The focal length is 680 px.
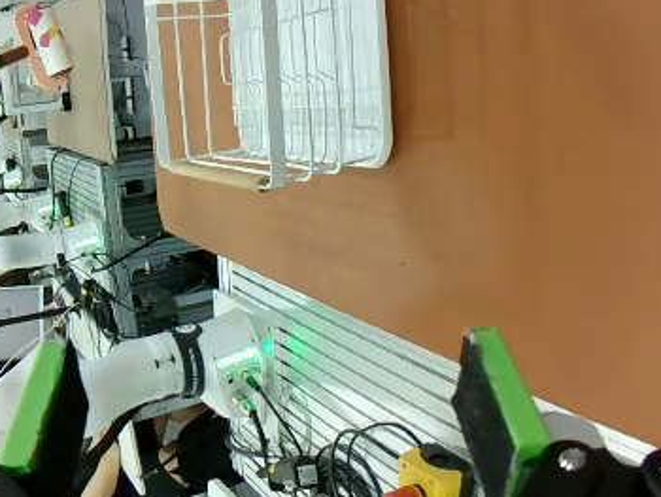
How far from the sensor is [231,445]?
1.36 meters

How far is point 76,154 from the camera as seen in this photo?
2.33 m

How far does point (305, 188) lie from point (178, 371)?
0.44m

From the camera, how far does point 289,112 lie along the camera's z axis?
0.82 m

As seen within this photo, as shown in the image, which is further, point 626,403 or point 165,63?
point 165,63

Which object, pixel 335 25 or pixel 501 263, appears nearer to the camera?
pixel 501 263

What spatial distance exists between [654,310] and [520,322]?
0.448ft

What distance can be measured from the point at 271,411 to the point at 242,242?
33.6 centimetres

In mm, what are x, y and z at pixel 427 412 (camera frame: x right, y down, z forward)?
(125, 210, 852)

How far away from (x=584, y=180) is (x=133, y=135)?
5.958ft

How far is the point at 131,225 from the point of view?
2251 millimetres

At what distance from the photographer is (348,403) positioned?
100.6 centimetres

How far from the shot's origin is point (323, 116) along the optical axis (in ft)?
2.44

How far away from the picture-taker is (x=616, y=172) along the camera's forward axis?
0.46 m

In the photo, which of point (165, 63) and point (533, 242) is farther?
point (165, 63)

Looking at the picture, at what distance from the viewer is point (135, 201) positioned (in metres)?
2.25

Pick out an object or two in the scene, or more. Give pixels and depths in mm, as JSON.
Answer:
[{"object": "table", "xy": [620, 65], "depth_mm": 437}]

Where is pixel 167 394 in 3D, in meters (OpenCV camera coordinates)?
(-0.266, 0.243, 1.092)
